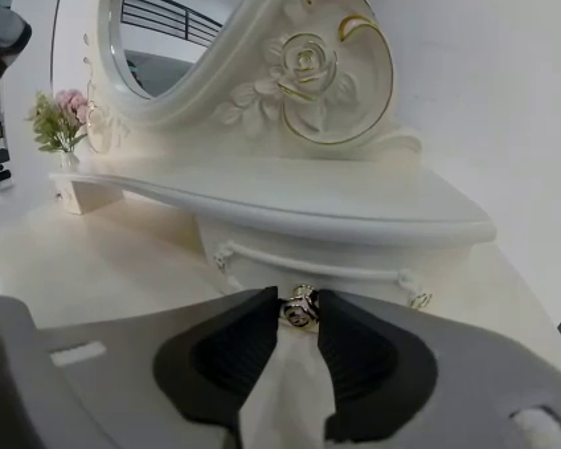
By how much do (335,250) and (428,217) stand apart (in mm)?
50

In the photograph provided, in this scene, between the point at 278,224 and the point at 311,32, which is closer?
the point at 278,224

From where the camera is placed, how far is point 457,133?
0.473ft

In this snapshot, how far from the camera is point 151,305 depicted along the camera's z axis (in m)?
0.16

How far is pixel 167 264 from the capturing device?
0.659 feet

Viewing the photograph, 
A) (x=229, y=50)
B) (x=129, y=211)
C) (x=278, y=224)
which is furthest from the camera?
(x=129, y=211)

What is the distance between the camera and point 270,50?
164 mm

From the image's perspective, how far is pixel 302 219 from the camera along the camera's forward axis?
0.315 feet

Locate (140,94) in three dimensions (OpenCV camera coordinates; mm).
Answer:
(-269, -231, 288)

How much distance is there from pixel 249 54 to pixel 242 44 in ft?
0.04

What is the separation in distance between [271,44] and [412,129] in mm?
171

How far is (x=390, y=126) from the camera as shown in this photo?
6.13 inches

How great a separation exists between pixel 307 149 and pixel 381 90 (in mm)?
95

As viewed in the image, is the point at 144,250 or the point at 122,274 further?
the point at 144,250

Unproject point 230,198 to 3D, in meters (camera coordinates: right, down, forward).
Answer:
(-0.031, -0.016, 0.123)

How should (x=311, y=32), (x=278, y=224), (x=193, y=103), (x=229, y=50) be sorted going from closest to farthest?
(x=278, y=224), (x=311, y=32), (x=229, y=50), (x=193, y=103)

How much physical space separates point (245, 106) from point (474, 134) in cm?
25.7

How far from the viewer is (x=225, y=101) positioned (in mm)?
214

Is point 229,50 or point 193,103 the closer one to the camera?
point 229,50

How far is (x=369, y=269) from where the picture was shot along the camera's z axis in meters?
0.11

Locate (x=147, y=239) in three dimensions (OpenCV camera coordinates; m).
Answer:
(-0.176, 0.023, 0.244)

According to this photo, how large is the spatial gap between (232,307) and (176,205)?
89 mm

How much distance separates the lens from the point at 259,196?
12.3cm
